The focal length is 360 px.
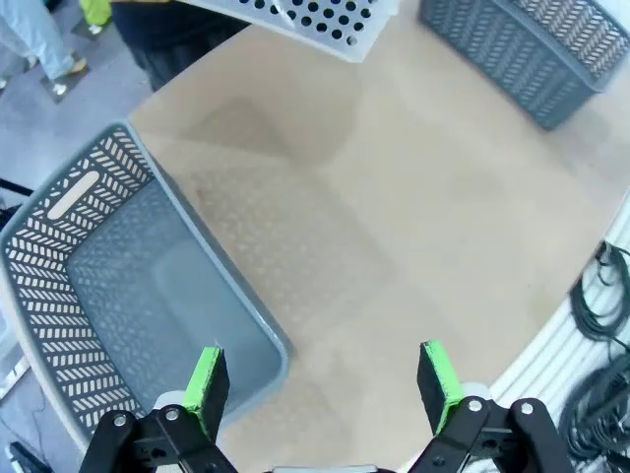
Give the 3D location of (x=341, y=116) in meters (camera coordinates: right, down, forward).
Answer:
(0.035, -0.155, 0.436)

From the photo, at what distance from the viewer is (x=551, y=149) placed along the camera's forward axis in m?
0.414

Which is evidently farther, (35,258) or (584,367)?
(584,367)

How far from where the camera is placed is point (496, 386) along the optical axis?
481 mm

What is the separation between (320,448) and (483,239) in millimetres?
308

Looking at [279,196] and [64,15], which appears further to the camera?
[64,15]

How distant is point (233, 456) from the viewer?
35.5 cm

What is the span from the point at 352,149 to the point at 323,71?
12.8 cm

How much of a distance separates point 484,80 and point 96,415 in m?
0.644

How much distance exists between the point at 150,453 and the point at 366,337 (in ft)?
1.040

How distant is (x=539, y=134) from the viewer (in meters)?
0.419

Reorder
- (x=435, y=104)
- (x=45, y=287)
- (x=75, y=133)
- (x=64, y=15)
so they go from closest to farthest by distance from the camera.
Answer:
(x=45, y=287), (x=435, y=104), (x=75, y=133), (x=64, y=15)

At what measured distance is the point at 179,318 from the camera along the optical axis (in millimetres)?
389

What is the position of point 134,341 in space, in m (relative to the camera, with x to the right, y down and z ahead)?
(-0.219, 0.126, 0.386)

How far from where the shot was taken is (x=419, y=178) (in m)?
0.412

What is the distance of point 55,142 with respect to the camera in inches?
58.95

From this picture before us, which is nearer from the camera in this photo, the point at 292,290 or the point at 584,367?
the point at 292,290

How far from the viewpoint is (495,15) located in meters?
0.341

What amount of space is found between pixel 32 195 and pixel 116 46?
188.4 cm

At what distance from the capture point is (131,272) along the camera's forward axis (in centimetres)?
40.3

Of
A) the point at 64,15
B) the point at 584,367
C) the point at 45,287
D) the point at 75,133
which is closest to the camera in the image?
the point at 45,287

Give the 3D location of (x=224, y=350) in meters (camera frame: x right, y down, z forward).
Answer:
(-0.100, 0.126, 0.379)

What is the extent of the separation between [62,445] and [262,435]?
59.69 inches
